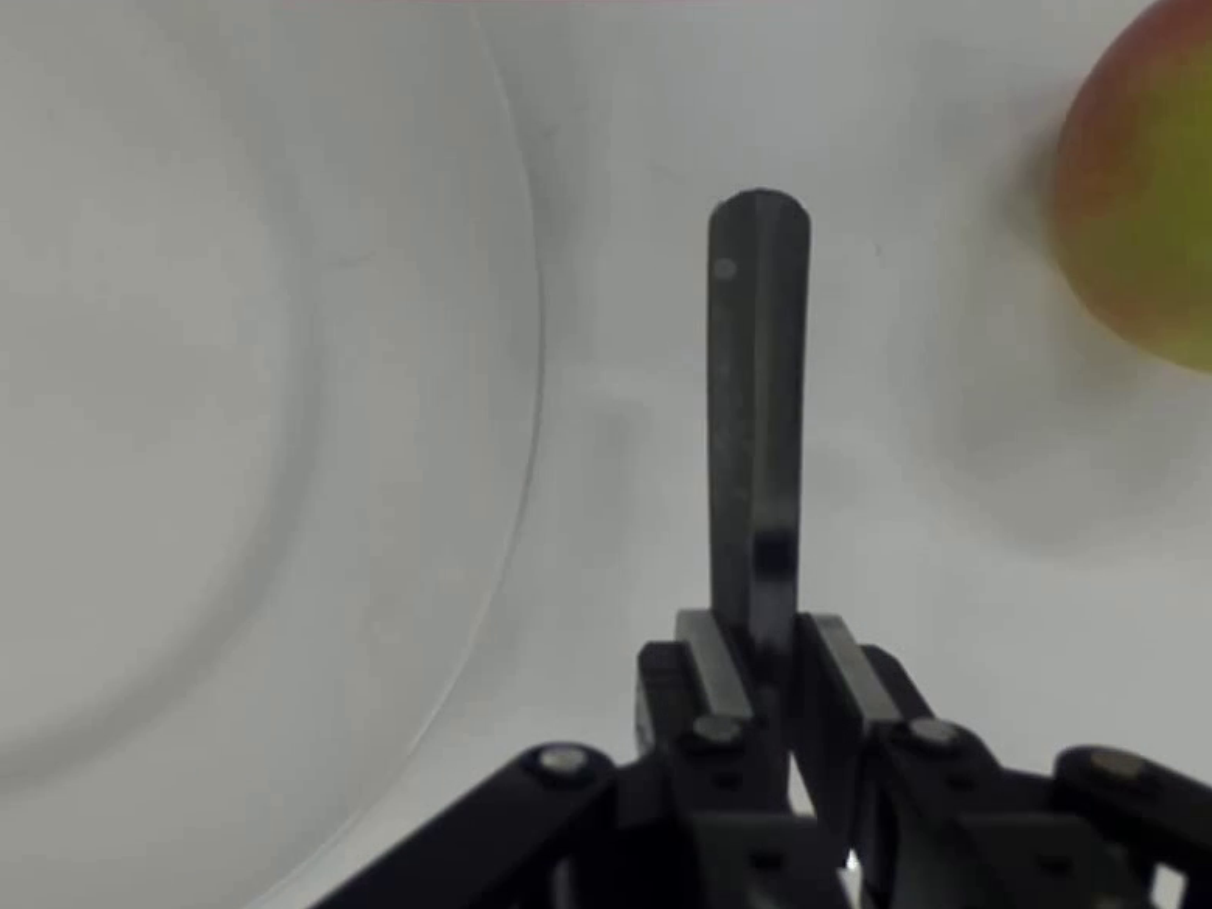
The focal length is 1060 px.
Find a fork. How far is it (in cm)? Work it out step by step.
Pixel: (757, 401)
Endpoints: (752, 646), (759, 189)
Span in the image = sqrt((759 - 752)^2 + (646 - 189)^2) = 457 px
True span: about 6.9 cm
Distance from the camera = focal length * true span / span in the image = 1060 * 6.9 / 457 = 16.0 cm
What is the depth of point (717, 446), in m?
0.173
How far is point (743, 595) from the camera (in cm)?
16.8
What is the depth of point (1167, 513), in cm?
22.9
